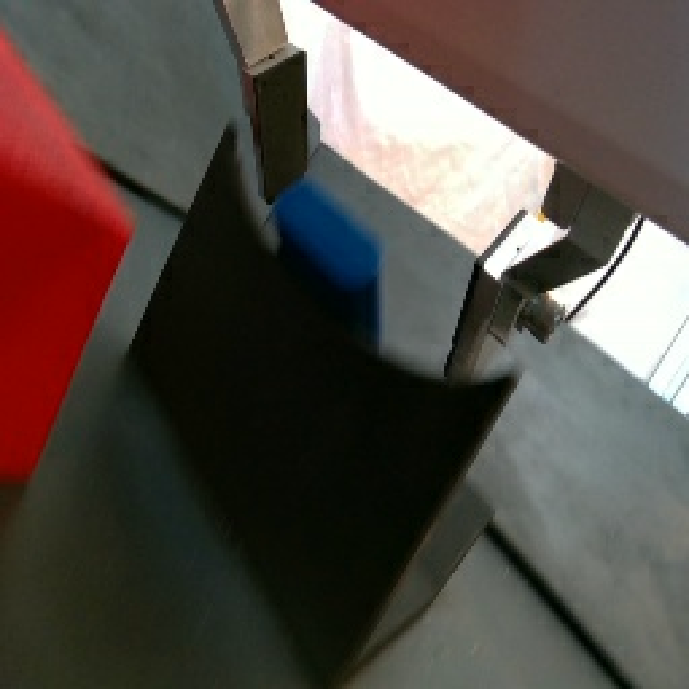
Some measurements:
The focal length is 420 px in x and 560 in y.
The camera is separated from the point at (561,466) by 32 centimetres.
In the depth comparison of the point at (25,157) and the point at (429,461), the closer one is the point at (25,157).
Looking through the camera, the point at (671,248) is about 46 centimetres away.
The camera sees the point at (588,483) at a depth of 31 centimetres.
